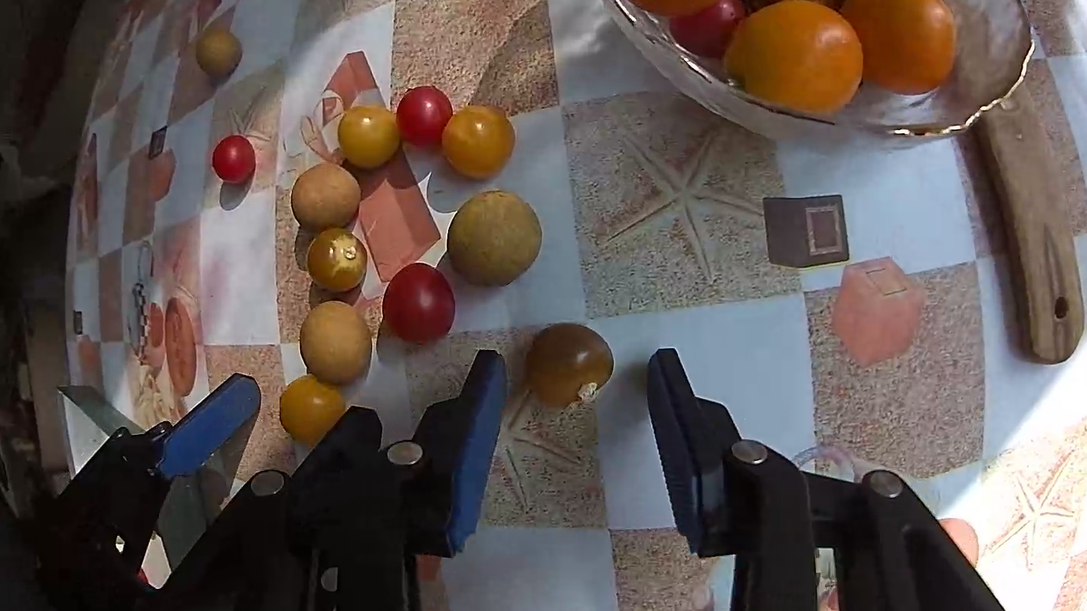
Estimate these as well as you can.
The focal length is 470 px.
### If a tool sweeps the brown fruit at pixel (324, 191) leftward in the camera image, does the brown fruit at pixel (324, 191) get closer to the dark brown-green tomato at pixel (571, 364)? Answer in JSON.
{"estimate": "no"}

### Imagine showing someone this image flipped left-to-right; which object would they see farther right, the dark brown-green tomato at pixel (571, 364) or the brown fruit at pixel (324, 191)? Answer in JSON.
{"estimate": "the brown fruit"}

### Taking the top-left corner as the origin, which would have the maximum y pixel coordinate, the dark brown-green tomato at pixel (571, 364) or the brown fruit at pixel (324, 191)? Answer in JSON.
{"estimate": "the dark brown-green tomato"}

